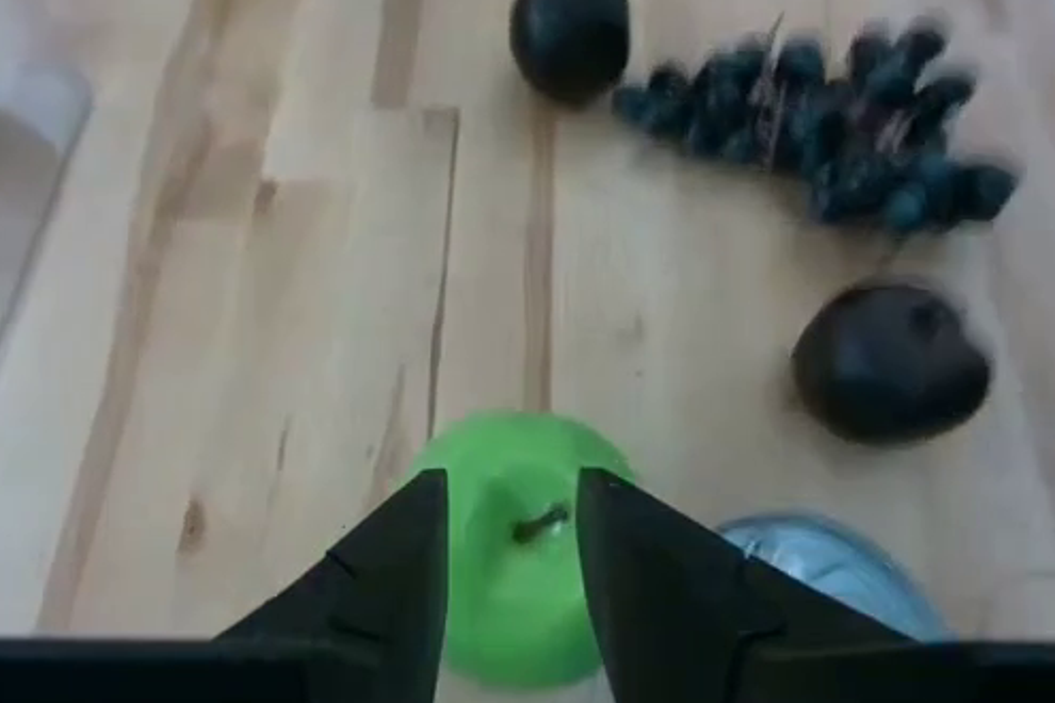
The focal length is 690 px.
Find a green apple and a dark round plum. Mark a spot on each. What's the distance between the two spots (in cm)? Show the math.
Green apple: at (512, 454), depth: about 17.9 cm
Dark round plum: at (889, 363), depth: about 21.5 cm
Difference in the image plane: about 12.4 cm
Depth difference = 21.5 - 17.9 = 3.6 cm
Total distance = sqrt(difference in the image plane^2 + depth difference^2) = sqrt(12.4^2 + 3.6^2) = 12.9 cm
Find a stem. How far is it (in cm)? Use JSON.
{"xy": [529, 529], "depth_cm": 17.8}
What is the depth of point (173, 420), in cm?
26.4
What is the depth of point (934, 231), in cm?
27.3
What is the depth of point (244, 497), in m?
0.252
